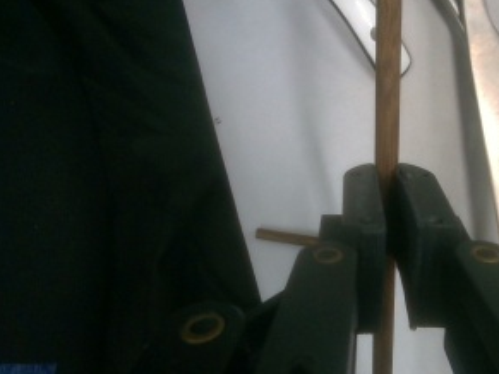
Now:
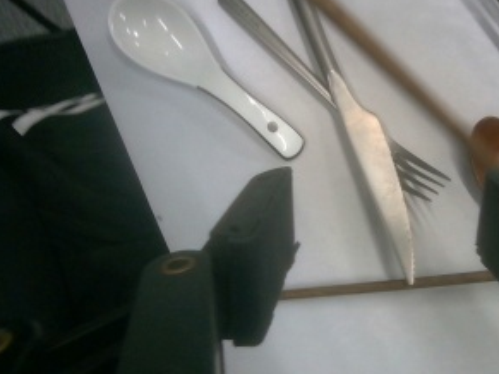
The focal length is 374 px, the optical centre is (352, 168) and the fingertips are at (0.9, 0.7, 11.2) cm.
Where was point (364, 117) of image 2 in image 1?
[497, 47]
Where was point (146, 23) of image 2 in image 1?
out of view
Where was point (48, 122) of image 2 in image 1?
out of view
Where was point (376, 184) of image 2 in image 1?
[494, 140]
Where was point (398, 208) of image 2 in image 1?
out of view
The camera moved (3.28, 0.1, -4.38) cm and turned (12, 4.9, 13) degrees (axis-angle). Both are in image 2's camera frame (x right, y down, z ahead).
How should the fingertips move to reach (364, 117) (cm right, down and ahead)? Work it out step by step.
Match in image 1: (497, 47)
Lens distortion: small
Corrected for the turn = (497, 47) rotated by (-12, -4.9, -13) degrees = (435, 107)
Parallax in x = 435 − 364 = 71 px
Pixels from centre = 435 − 352 = 83 px
Depth = (focal length × move right − pixels from centre × move ahead) ÷ parallax = (374 × 3.28 − 83 × (-4.38)) ÷ 71 = (1226.72 − (-363.54)) ÷ 71 = 1590.26 ÷ 71 = 22.4 cm
Right of the camera = (x − centre x) × depth ÷ focal length = (364 − 352) × 22.4 ÷ 374 = 0.7 cm
Down from the camera = (y − centre y) × depth ÷ focal length = (117 − 168) × 22.4 ÷ 374 = -3.1 cm
Offset = (right, down, depth) − fingertips = (0.7, -3.1, 22.4) − (0.9, 0.7, 11.2) = (-0.2, -3.8, 11.2) cm
If I closed now, would that point be between the fingertips? no
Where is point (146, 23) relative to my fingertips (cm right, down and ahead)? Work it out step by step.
Match in image 1: out of view, so can't triangulate
Depth by eye ≈ 21.7 cm
Right of the camera ≈ -12.1 cm
Down from the camera ≈ -8.5 cm
Offset = (right, down, depth) − fingertips = (-12.1, -8.5, 21.7) − (0.9, 0.7, 11.2) = (-13.0, -9.2, 10.5) cm
If I closed now, would that point be between the fingertips? no
